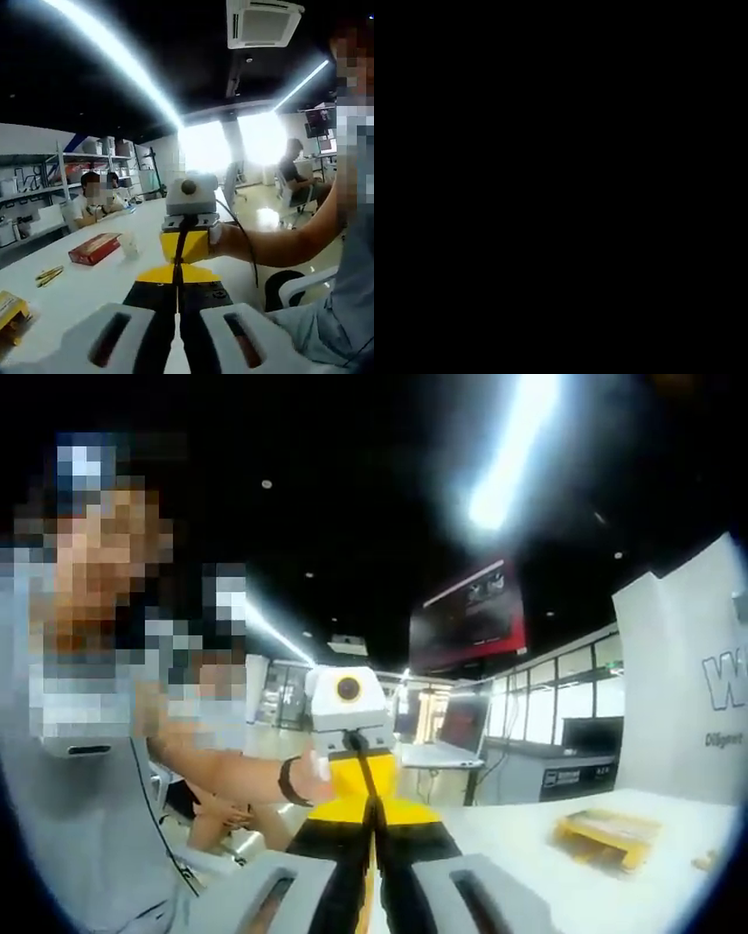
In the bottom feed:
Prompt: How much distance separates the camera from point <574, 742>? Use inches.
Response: 105.1 in

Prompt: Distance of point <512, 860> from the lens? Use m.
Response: 0.300 m

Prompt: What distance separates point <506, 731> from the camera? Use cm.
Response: 469.8 cm

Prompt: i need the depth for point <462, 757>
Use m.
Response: 0.692 m

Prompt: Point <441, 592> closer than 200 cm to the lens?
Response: yes

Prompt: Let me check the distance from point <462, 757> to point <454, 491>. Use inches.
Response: 77.1 in

